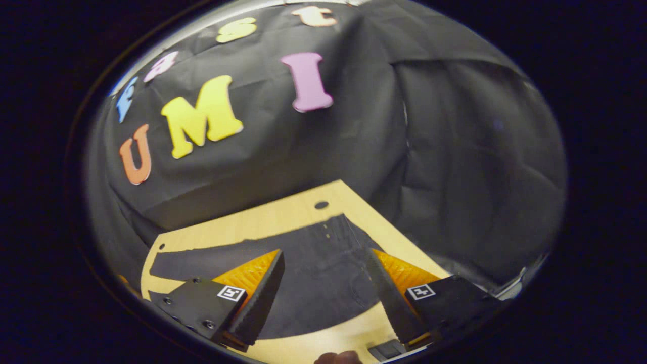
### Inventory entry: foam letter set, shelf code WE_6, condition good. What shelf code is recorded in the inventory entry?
The recorded shelf code is WE_6.

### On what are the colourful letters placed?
On a black cloth-like backdrop

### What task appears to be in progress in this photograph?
None is evident; the gripper is open and empty.

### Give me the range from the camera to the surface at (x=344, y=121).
0.662 m.

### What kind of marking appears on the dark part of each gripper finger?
Each finger bears a small square black-and-white fiducial marker.

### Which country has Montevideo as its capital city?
Montevideo is the capital city of Uruguay.

